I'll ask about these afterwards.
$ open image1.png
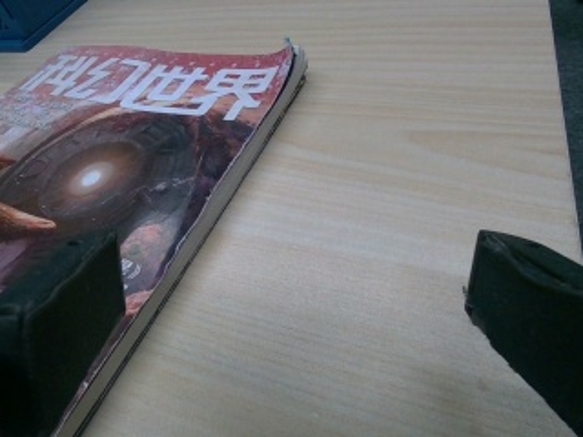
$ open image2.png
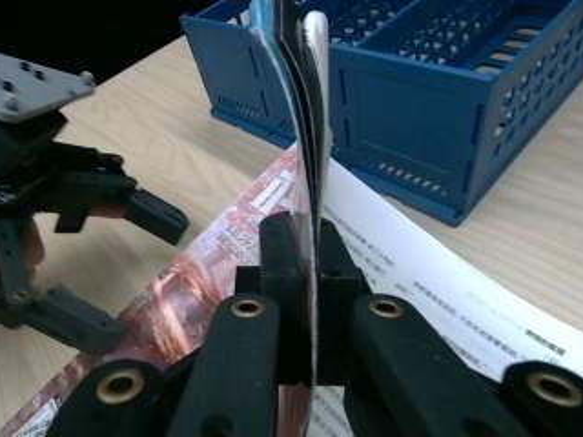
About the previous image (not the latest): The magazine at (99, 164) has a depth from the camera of 18 cm.
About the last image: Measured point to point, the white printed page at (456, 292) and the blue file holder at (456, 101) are 10 cm apart.
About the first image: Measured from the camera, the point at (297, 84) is 20 cm away.
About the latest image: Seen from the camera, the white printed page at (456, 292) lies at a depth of 22 cm.
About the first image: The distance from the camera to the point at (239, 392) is 12 cm.
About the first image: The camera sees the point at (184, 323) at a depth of 13 cm.
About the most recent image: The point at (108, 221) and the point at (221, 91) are 15 cm apart.
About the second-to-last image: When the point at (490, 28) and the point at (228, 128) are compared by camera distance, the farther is the point at (490, 28).
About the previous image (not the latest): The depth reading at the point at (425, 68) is 20 cm.
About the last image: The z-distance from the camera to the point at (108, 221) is 31 cm.
